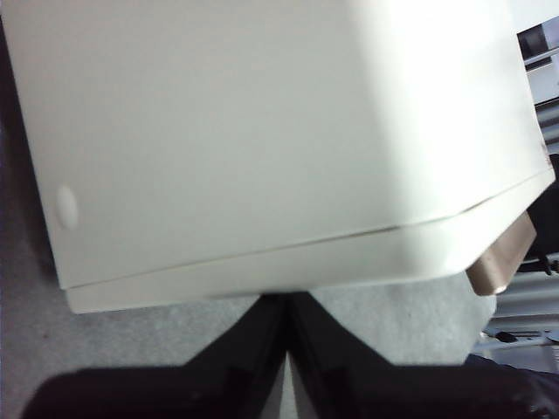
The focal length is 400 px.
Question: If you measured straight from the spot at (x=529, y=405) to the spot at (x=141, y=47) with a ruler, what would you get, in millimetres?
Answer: 128 mm.

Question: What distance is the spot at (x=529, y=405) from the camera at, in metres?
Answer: 0.052 m.

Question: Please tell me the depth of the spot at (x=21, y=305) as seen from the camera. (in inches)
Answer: 8.0 in.

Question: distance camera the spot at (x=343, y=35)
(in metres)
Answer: 0.086 m.

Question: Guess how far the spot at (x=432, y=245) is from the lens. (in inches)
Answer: 3.3 in.

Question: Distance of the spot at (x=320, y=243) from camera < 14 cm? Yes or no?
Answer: Yes.

